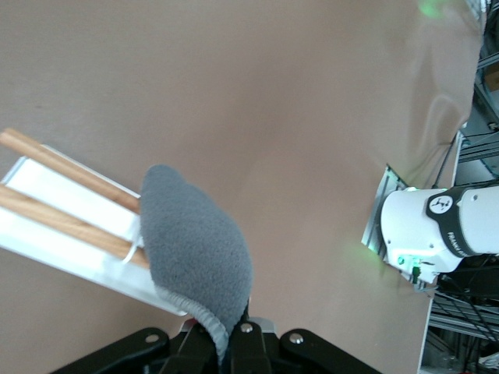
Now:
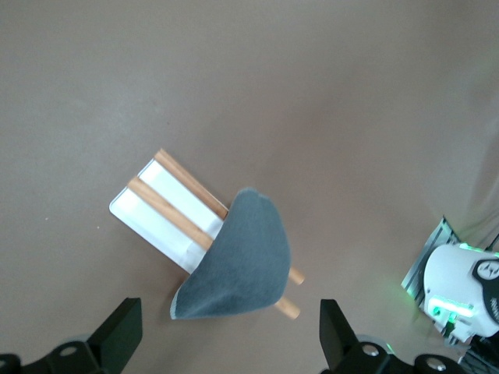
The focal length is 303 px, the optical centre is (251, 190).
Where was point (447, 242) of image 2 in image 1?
[396, 189]
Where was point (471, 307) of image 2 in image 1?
[431, 246]
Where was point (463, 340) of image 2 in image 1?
[430, 282]
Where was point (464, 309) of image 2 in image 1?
[425, 251]
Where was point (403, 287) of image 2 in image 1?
[364, 244]
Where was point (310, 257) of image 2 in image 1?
[259, 235]
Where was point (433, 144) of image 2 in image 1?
[362, 93]
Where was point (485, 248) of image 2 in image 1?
[431, 187]
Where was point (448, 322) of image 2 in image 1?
[414, 268]
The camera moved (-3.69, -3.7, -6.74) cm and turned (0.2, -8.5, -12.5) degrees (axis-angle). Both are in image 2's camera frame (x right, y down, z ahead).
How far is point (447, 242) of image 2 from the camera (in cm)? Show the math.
Match in image 1: (396, 189)
Lens distortion: small
With the camera's turn undone = (396, 189) rotated by (-0.2, 8.5, 12.5) degrees = (452, 229)
Parallax in y = 229 − 242 = -13 px
Pixels from centre = 229 − 190 = 39 px
Depth = (focal length × move down − pixels from centre × move ahead) / parallax = (303 × (-3.7) − 39 × (-6.74)) / (-13) = (-1121.1 − (-262.86)) / (-13) = -858.24 / (-13) = 66.0 cm
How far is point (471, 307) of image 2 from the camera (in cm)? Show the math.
Match in image 1: (431, 246)
Lens distortion: small
With the camera's turn undone = (431, 246) rotated by (-0.2, 8.5, 12.5) degrees = (479, 300)
Parallax in x = 479 − 471 = 8 px, too small to triangulate
Estimated depth ≈ 55.1 cm
